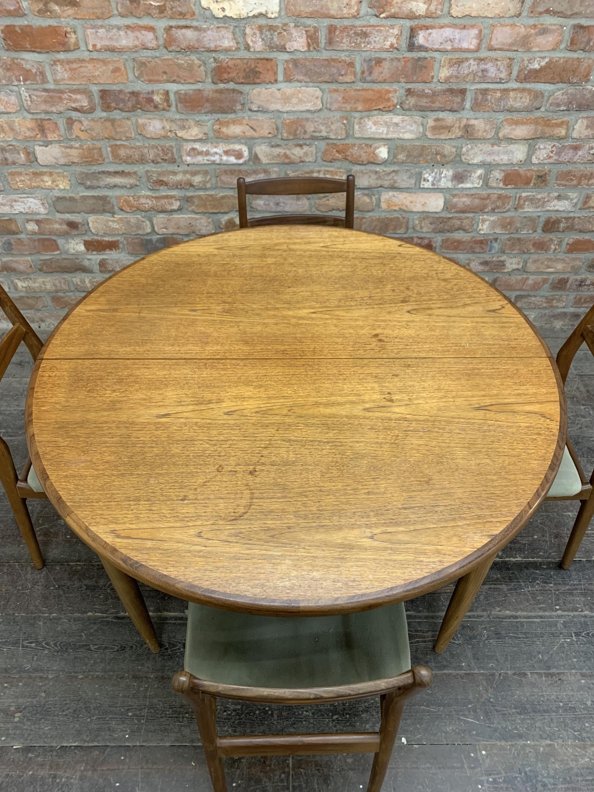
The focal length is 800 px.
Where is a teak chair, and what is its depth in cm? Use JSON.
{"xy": [296, 191], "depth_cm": 250.8}
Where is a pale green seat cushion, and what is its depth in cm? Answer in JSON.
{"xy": [295, 647], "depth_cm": 180.3}
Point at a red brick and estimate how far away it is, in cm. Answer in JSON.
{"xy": [363, 37], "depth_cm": 246.9}
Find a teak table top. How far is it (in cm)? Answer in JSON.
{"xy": [296, 420], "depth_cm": 182.0}
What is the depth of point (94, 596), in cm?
234.8
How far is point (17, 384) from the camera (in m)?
3.013
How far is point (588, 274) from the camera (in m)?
3.087
